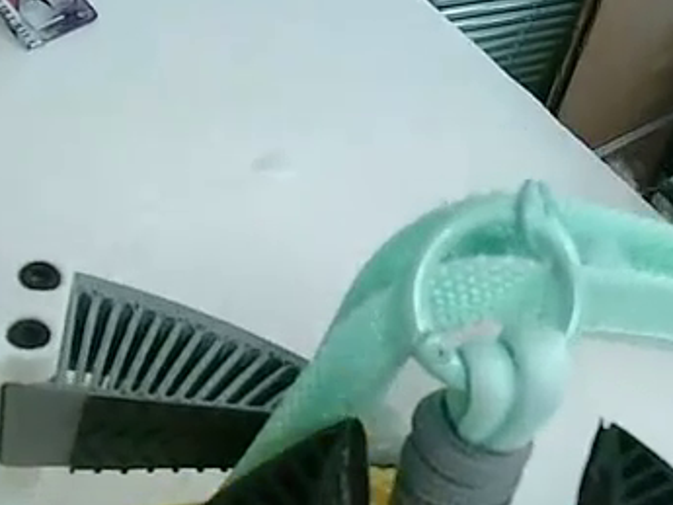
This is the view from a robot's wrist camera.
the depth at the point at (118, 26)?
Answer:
20.3 inches
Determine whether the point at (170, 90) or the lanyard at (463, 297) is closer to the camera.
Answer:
The lanyard at (463, 297)
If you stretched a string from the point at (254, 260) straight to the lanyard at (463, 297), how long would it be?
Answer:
11.8 inches
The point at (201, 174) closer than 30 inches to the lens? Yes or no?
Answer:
Yes
